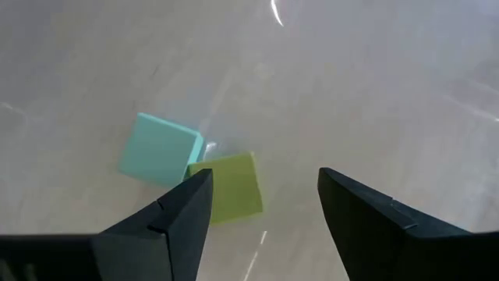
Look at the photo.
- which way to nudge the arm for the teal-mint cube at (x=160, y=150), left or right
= left
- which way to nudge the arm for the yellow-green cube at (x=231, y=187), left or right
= left
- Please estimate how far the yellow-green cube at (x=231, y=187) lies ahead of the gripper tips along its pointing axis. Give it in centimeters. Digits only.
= 1.5
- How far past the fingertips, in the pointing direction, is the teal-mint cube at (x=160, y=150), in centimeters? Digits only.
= 1.4
